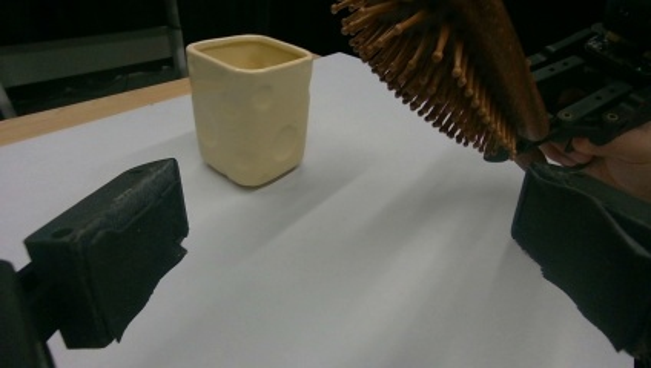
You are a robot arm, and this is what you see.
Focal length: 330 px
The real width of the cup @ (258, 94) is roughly 10 centimetres.
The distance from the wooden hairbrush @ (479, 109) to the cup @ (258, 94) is 15 centimetres.
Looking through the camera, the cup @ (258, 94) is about 24 centimetres away.
